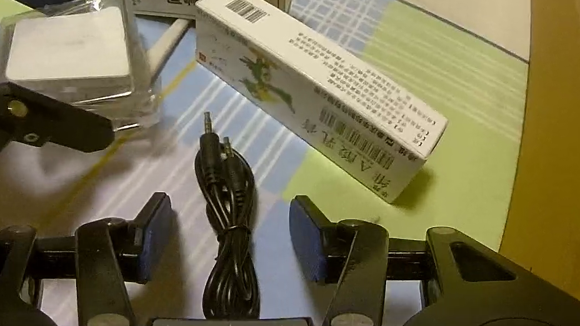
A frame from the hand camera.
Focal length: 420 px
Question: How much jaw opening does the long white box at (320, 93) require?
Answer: About 1.8 in

